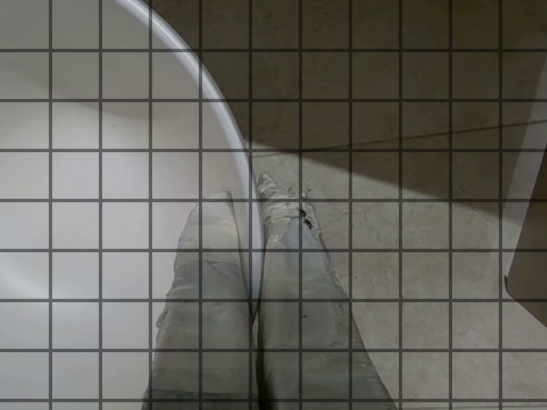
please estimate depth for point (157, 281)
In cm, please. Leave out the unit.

16.1

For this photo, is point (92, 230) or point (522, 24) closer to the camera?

point (92, 230)

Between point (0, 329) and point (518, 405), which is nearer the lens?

point (0, 329)

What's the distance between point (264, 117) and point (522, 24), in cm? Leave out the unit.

30.4

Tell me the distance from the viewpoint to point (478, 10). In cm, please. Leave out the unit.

68.0

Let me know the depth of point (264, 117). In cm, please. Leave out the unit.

71.3

